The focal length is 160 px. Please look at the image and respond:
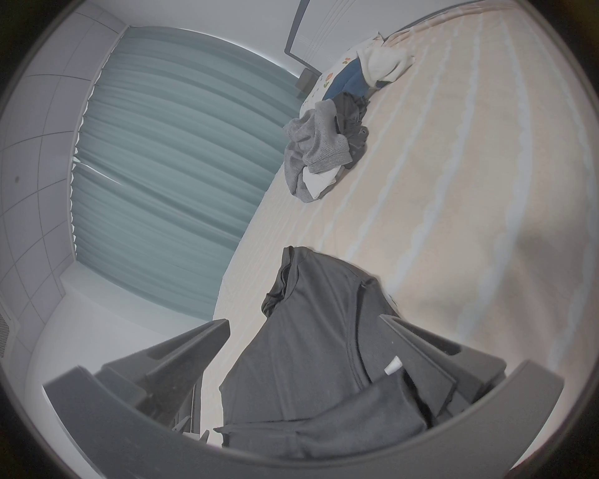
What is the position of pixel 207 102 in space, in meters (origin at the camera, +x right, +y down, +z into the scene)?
(-0.770, -1.144, 0.978)

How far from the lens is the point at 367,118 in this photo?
31.4 cm

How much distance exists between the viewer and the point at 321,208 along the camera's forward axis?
34.0cm

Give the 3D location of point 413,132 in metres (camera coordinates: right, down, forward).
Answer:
(0.171, -0.161, 0.182)

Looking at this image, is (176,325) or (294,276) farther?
(176,325)

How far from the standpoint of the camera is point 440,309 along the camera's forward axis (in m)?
0.098

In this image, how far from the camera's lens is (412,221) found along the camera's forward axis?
0.152 metres

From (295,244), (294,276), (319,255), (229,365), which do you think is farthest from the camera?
(229,365)

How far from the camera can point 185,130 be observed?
1.036 metres

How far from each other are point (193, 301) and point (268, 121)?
2.380m

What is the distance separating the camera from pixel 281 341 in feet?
0.831

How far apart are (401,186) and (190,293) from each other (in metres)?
2.466

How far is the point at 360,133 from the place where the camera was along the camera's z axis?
11.71 inches

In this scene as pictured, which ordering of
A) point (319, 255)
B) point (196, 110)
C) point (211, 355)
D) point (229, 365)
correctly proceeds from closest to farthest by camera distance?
point (211, 355) < point (319, 255) < point (229, 365) < point (196, 110)

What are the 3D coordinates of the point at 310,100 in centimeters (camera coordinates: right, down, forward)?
(6.6, -81.1, 76.5)

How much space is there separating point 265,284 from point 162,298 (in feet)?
7.780

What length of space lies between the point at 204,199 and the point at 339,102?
1478mm

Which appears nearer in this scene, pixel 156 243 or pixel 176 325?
pixel 156 243

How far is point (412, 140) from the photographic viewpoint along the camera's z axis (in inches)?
7.16

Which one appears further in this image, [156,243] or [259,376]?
[156,243]

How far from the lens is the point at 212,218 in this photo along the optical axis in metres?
1.502

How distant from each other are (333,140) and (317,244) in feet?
0.667

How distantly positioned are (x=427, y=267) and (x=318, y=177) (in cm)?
26.7
